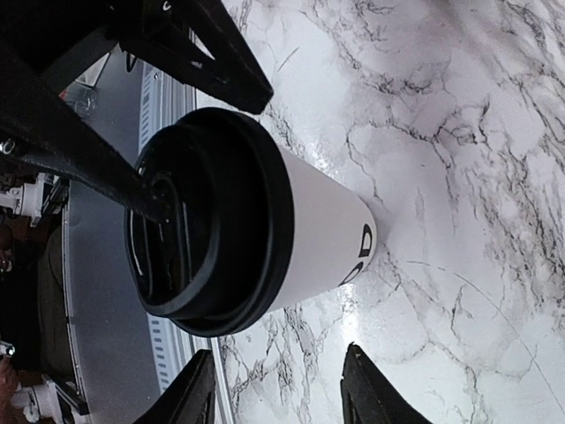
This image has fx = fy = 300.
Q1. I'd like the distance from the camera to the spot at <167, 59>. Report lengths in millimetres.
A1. Estimated at 101 mm.

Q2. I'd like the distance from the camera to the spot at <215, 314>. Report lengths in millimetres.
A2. Estimated at 92 mm.

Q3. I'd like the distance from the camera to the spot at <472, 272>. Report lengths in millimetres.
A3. Estimated at 145 mm.

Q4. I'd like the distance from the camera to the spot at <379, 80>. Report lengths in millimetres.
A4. Estimated at 193 mm.

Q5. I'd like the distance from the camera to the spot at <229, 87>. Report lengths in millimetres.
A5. Estimated at 93 mm.

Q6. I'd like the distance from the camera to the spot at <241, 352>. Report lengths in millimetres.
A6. Estimated at 239 mm.

